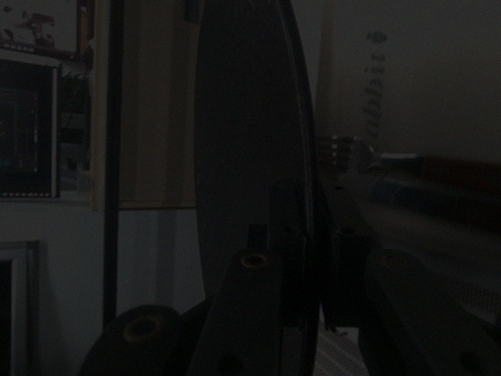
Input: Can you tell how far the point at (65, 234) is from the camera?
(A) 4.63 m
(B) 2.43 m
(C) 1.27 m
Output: C
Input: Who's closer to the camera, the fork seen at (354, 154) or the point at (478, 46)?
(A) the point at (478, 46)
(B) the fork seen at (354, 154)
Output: A
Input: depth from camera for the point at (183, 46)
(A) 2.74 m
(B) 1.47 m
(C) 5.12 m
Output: B
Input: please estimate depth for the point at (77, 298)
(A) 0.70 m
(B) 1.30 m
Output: B
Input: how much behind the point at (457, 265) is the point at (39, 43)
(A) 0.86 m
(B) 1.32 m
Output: B
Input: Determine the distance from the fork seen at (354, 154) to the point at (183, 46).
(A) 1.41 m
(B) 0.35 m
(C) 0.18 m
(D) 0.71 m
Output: A
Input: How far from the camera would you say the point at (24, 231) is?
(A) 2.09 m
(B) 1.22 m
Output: B
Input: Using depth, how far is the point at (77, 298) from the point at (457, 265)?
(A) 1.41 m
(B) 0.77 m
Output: A
